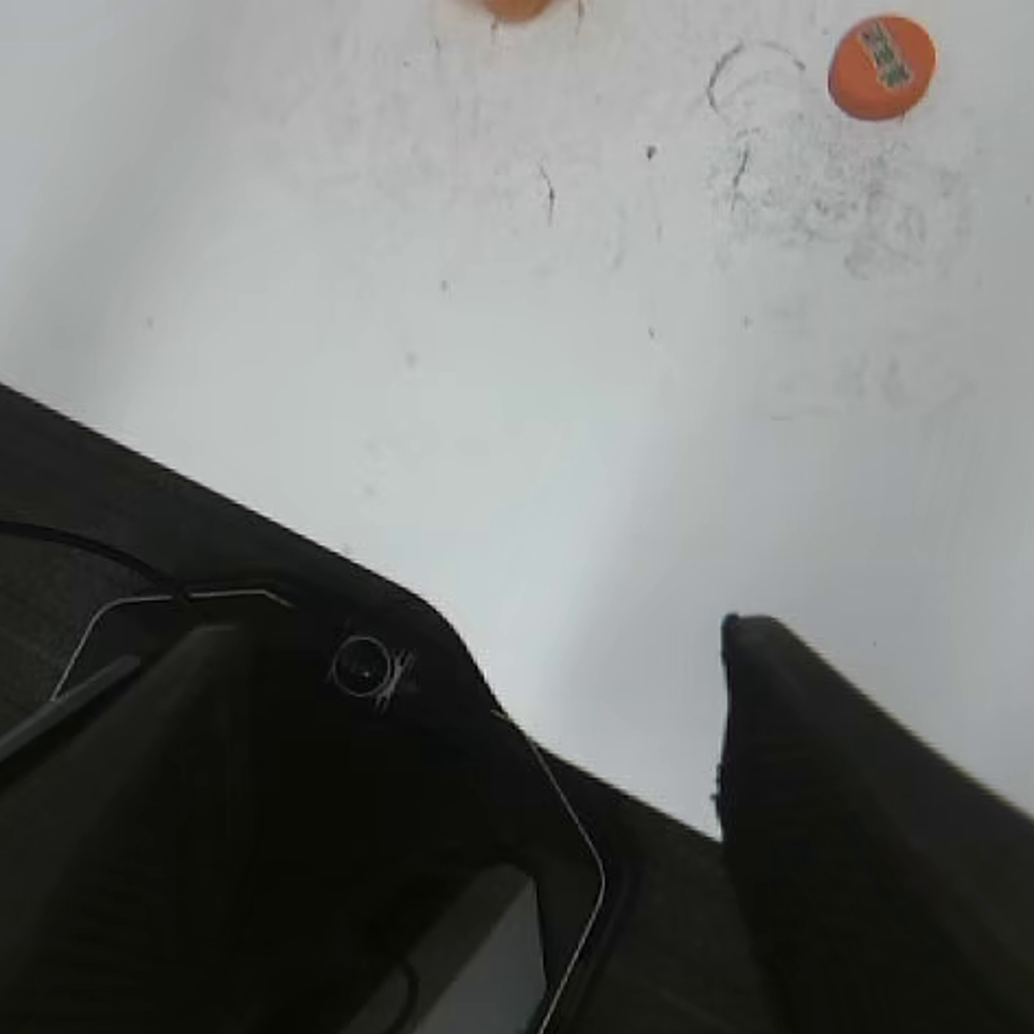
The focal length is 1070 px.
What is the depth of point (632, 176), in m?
0.34
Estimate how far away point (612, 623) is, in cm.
32.5
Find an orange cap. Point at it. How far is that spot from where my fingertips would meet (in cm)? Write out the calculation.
Where the fingertips would meet: at (485, 711), depth ≈ 12.1 cm
Orange cap: at (881, 66), depth ≈ 31.5 cm
Forward = object depth - fingertip depth = 31.5 - 12.1 = 19.4 cm
Right of the fingertips ≈ 11.3 cm
Down from the fingertips ≈ -14.7 cm
Straight-line distance = √(forward² + right² + down²) = √(19.4² + 11.3² + (-14.7)²) = 26.8 cm
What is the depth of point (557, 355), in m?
0.34
